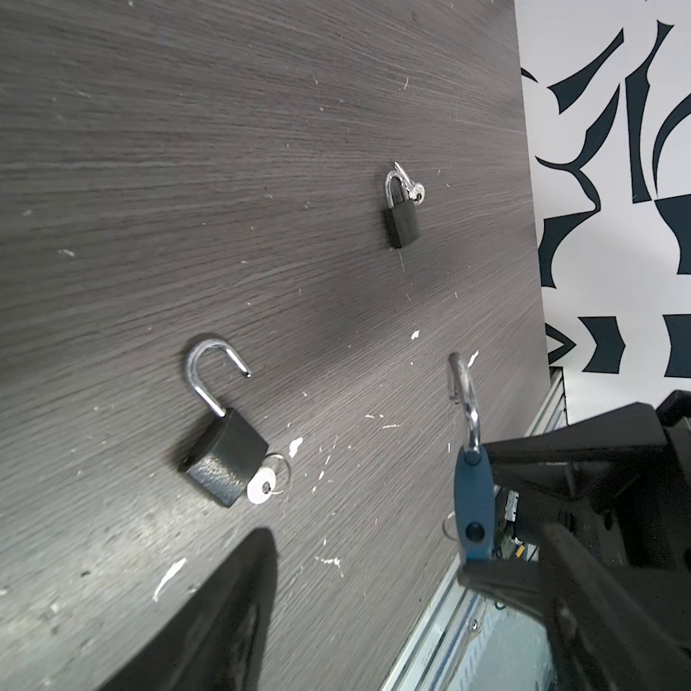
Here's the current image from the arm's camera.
**Question:** Tell me the distance from the camera to the small dark padlock at pixel (402, 224). (Unit: centimetres)
**Answer:** 29 cm.

**Question:** In camera terms, does the TCP go up or down to point at the small dark padlock at pixel (402, 224)?
**Answer:** Up.

